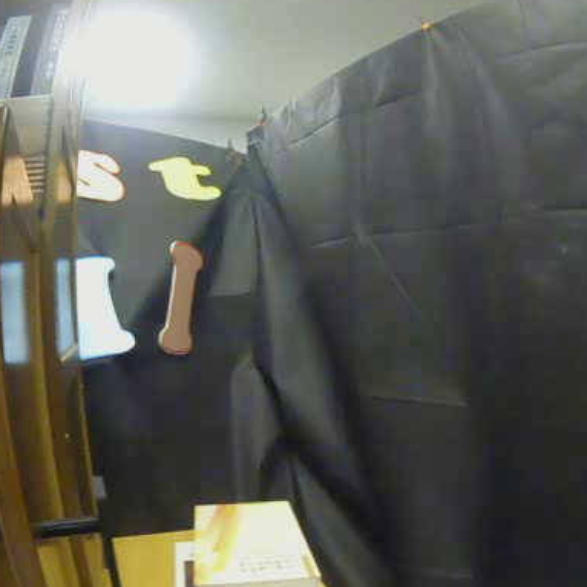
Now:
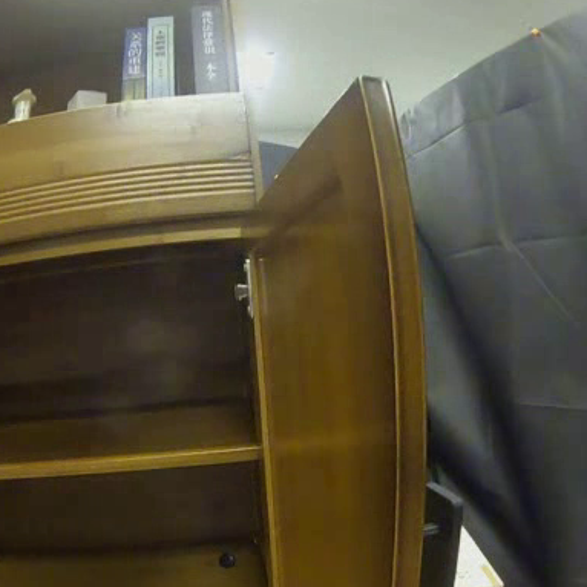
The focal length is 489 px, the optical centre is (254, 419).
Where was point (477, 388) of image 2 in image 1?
[328, 379]
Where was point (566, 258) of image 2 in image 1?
[418, 251]
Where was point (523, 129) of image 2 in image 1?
[394, 123]
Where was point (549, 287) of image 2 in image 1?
[399, 280]
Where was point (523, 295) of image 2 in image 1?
[373, 287]
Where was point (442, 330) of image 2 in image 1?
[297, 321]
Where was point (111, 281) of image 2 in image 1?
out of view
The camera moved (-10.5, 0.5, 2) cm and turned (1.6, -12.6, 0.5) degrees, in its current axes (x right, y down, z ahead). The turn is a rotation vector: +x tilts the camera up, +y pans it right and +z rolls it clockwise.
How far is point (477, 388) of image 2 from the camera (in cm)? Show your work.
In image 1: (328, 379)
Lens distortion: too large to triangulate
Estimated depth ≈ 109.3 cm
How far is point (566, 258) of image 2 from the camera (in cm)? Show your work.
In image 1: (418, 251)
Lens distortion: too large to triangulate
Estimated depth ≈ 74.5 cm
